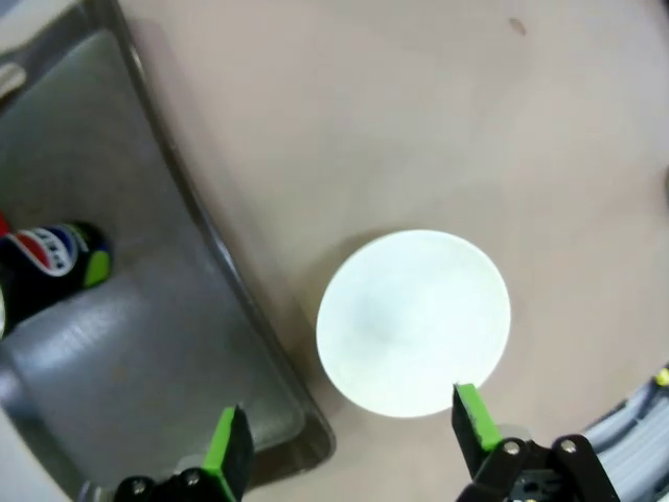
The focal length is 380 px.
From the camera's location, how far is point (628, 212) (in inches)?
10.79

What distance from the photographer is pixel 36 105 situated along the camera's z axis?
193 millimetres

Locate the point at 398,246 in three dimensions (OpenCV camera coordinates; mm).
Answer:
(44, -8, 227)

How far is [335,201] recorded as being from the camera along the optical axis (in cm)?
23.8

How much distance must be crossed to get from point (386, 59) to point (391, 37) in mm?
18

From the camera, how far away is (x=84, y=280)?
8.04 inches

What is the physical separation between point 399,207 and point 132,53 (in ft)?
0.664

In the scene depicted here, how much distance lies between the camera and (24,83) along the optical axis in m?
0.185

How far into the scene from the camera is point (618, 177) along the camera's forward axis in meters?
0.266

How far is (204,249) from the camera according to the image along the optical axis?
230mm

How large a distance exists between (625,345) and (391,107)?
0.339 meters

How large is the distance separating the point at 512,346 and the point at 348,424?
145mm

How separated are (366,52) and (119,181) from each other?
18.0 centimetres

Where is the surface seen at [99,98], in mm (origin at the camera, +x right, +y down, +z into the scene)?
(-148, -105, 202)

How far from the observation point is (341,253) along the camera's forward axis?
9.62 inches

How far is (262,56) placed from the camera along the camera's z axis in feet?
0.708

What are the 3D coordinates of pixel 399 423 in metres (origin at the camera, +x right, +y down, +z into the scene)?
(0.058, 0.129, 0.276)

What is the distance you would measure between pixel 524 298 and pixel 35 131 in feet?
1.259
